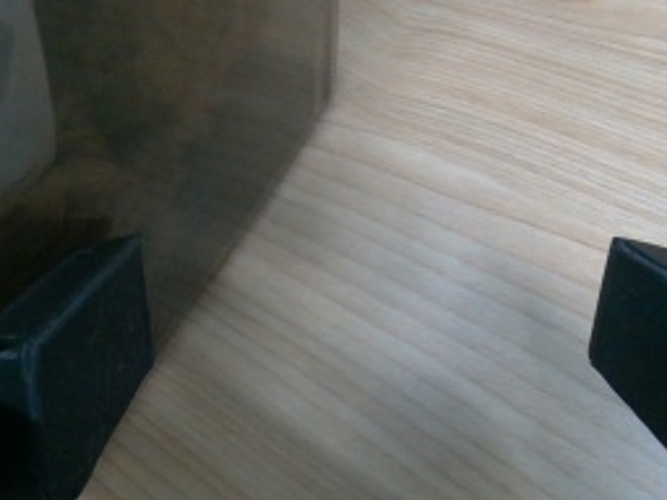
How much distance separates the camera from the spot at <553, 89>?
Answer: 0.178m.
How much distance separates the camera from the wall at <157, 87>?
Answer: 0.111m.
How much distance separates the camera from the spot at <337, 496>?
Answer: 0.121m.
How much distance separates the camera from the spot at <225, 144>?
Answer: 0.138m.
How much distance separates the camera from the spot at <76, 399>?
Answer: 0.072m.
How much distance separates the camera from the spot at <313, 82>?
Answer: 0.166m.
